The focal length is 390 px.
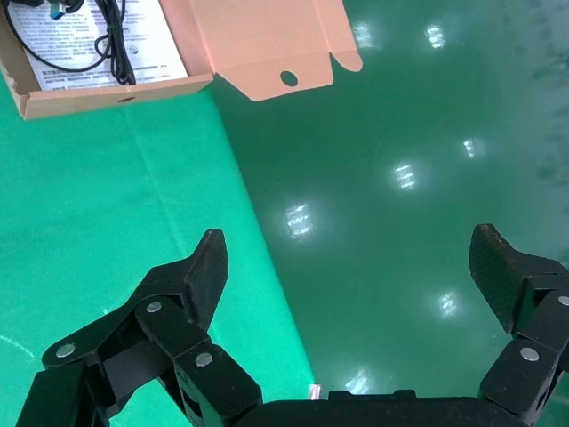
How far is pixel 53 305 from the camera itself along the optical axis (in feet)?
1.175

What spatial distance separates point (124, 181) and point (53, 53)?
0.432 feet

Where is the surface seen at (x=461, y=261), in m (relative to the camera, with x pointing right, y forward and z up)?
(0.366, 0.765, -0.100)

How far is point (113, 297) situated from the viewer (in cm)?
38.6

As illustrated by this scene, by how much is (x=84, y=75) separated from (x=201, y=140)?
129mm

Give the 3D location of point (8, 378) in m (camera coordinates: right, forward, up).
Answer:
(-0.222, 0.334, -0.134)

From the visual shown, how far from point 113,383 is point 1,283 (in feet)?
1.016

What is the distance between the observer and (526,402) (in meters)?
0.065

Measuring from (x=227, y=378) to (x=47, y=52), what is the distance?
41.3 centimetres

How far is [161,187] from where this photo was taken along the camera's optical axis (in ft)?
1.413

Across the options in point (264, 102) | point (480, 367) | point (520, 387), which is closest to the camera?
point (520, 387)

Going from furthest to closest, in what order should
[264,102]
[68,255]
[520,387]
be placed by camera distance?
1. [264,102]
2. [68,255]
3. [520,387]

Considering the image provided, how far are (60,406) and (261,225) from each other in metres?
0.422

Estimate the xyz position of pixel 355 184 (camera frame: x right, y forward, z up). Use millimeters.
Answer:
(113, 608, 46)

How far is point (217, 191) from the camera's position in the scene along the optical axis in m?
0.468

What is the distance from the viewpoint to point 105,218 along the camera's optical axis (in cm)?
39.3

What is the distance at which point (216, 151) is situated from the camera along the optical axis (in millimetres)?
475

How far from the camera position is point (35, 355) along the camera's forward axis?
346mm

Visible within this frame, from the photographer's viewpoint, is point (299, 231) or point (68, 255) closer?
point (68, 255)

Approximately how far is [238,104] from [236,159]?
0.238 ft

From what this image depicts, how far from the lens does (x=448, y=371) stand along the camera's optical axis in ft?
2.269

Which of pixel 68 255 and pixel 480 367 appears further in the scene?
pixel 480 367

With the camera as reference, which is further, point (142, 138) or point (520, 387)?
point (142, 138)
